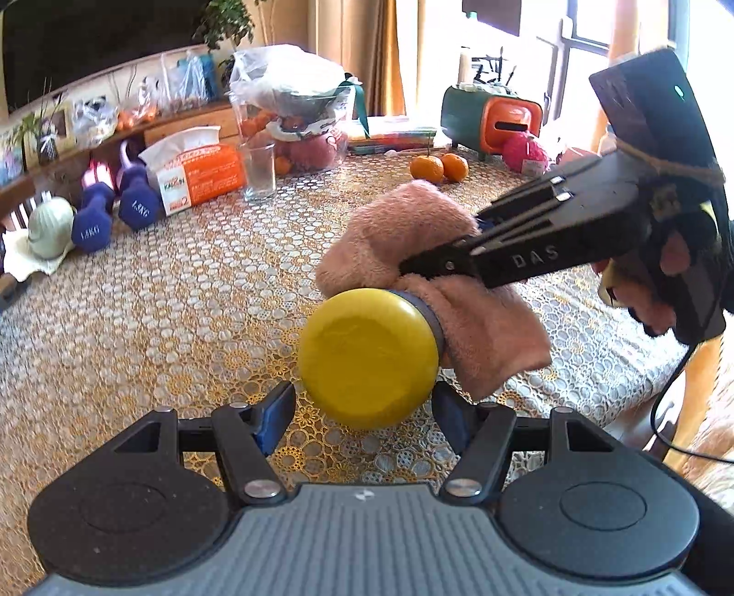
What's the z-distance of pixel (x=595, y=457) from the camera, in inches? Looks like 2.4 in.
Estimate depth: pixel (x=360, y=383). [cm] That's 12.5 cm.
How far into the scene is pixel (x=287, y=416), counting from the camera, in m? Maybe 0.127 m.
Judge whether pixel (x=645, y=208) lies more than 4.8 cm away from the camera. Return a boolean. True
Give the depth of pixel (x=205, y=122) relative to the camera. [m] Pixel (x=205, y=122) sits about 1.323 m away.
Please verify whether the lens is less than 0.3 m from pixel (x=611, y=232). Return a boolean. True
